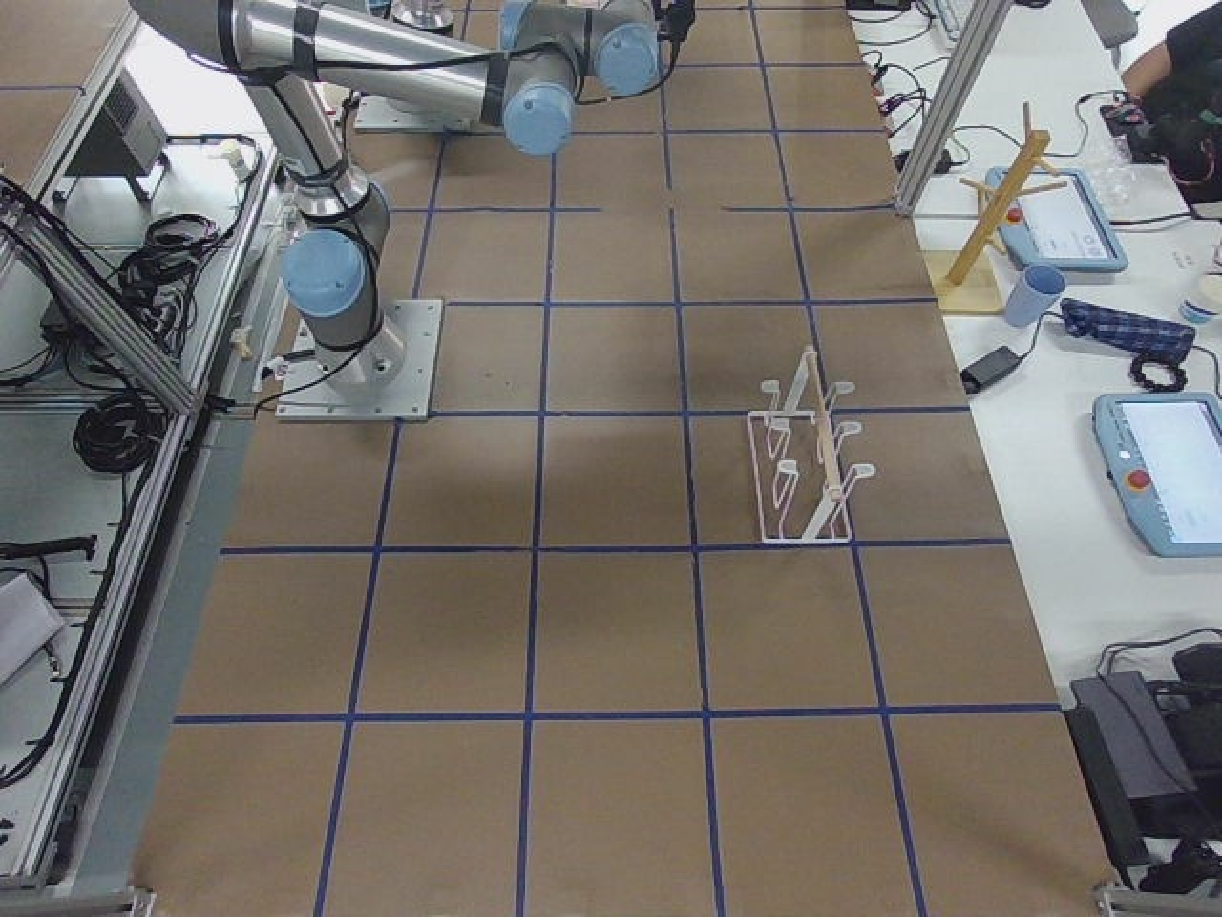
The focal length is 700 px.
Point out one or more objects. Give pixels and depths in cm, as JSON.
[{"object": "aluminium frame post", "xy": [978, 37], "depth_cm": 110.3}, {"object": "black bead bracelet", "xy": [1146, 371], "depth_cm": 130.5}, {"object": "white wire cup rack", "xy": [802, 484], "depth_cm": 111.0}, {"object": "white paper cup", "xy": [1198, 314], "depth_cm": 133.3}, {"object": "blue cup on desk", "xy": [1039, 285], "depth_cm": 130.5}, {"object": "blue plaid cloth pouch", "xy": [1112, 329], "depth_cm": 130.8}]
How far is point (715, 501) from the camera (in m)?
1.098
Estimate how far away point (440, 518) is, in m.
1.089
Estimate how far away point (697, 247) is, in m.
1.364
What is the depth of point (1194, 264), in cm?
144.2
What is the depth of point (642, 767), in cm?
91.2
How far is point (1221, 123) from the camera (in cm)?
148.8
